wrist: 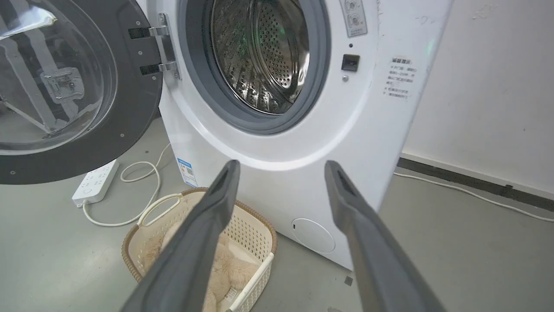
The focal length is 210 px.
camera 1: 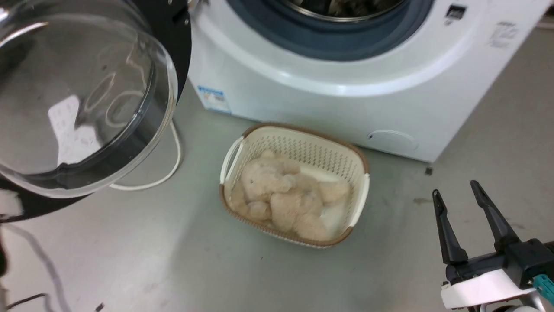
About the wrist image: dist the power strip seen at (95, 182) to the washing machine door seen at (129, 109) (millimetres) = 518
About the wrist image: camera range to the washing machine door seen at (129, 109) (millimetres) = 465
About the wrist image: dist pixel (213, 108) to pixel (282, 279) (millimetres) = 444
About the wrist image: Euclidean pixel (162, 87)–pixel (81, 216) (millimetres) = 533
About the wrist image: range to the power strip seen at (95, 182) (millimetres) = 779
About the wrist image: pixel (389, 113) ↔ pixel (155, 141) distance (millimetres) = 1094
